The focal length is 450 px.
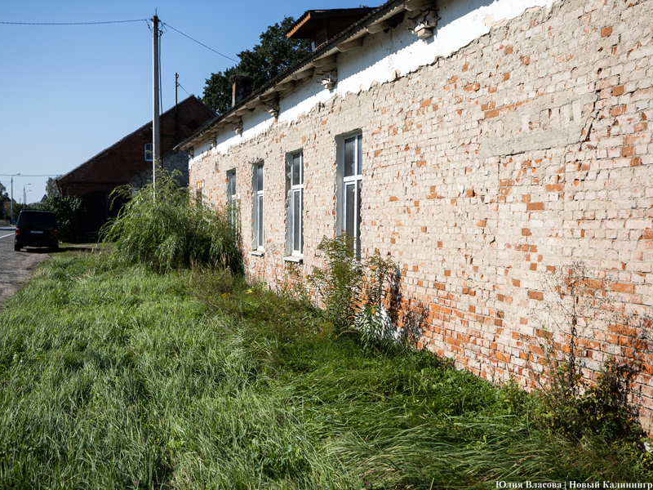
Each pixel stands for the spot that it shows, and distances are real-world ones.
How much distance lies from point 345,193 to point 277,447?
4.65m

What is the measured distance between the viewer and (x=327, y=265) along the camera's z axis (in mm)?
6623

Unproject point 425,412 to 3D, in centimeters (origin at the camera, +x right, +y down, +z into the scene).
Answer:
(78, 131, 354)

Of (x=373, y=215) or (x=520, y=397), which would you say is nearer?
(x=520, y=397)

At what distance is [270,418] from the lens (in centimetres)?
313

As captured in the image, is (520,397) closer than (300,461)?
No

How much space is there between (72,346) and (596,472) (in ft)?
16.0

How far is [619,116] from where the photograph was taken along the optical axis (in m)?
3.21

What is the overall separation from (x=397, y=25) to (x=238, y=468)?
5223mm

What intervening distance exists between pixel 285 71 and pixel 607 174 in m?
6.15

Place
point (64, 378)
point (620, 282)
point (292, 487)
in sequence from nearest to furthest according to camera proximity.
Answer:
point (292, 487)
point (620, 282)
point (64, 378)

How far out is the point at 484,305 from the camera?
433cm

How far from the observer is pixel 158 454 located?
2.90 meters

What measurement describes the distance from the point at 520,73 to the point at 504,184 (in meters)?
0.97

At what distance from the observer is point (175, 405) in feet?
11.4

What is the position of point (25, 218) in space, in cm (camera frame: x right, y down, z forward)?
(-1298, -115, 1911)

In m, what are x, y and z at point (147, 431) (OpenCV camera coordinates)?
(-1.29, 1.34, 3.19)

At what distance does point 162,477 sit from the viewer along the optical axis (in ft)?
8.96

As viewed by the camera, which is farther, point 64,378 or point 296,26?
point 296,26

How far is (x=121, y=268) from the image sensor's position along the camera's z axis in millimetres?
11150

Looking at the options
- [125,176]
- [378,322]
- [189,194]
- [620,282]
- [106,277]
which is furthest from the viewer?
[125,176]

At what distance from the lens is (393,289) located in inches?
221

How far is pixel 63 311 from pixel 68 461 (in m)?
4.33
